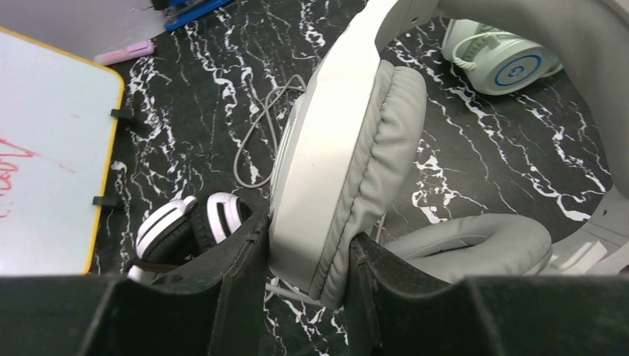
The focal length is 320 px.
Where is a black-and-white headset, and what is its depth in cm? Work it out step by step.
Location: (190, 224)
Endpoints: (136, 255), (237, 197)
Size in the image = sqrt((237 - 136)**2 + (255 - 197)**2) = 116 px
Real size ~ 13.5 cm
Distance = focal length * real size / size in the image = 320 * 13.5 / 116 = 37.2 cm
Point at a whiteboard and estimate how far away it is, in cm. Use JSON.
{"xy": [59, 90], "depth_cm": 48.1}
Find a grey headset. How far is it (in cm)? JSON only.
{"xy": [337, 181], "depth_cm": 10.9}
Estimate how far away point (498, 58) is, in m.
0.37
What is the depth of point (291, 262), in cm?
11.9
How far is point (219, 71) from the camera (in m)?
0.55
